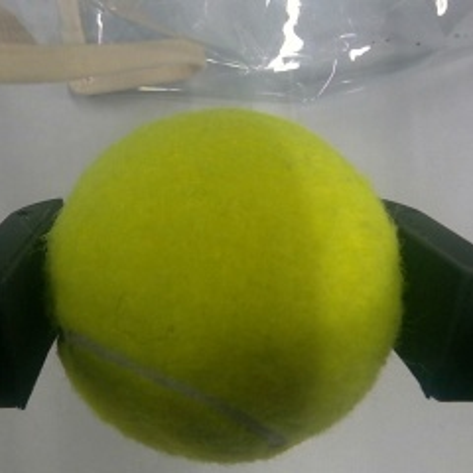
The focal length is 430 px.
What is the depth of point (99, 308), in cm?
7.4
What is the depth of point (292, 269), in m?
0.071
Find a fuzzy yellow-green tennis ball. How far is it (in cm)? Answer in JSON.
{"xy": [225, 278], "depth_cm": 7.0}
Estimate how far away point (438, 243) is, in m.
0.082
